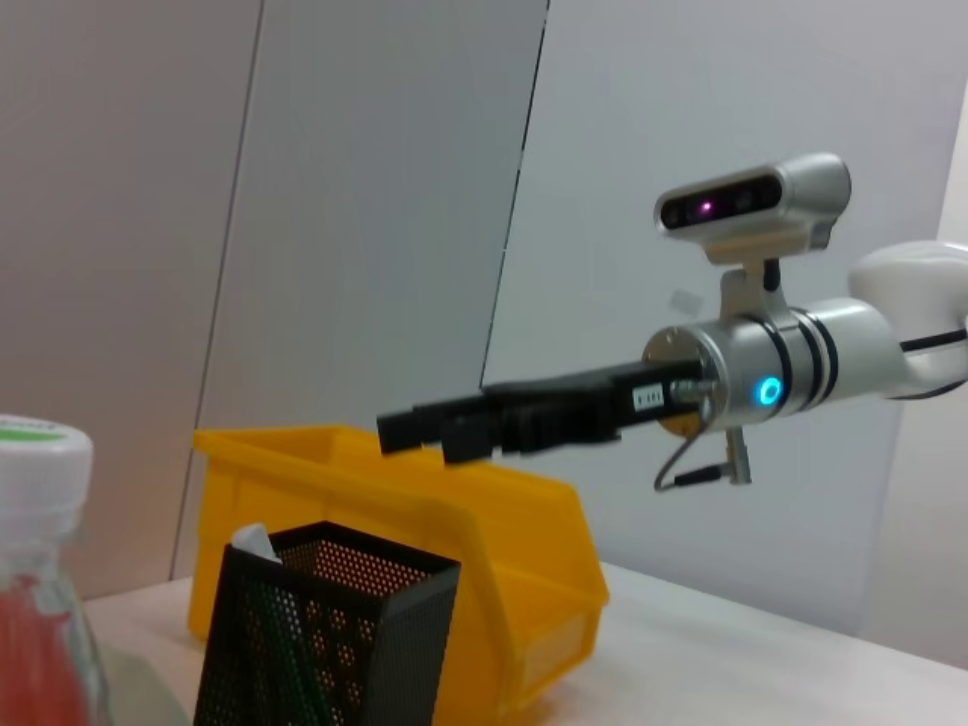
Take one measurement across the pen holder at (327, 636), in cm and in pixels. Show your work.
Real span ≈ 9.3 cm
Edge pixels: (214, 615), (442, 656)
Span in pixels = √((442 − 214)² + (656 − 615)²) = 232 px
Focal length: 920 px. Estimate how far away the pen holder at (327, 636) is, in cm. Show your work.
Depth = focal length × real span ÷ span in pixels = 920 × 9.3 ÷ 232 = 36.9 cm
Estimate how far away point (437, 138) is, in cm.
82.1
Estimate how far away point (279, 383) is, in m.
0.688
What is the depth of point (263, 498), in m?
0.503
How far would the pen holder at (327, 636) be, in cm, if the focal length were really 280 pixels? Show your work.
Depth = focal length × real span ÷ span in pixels = 280 × 9.3 ÷ 232 = 11.2 cm
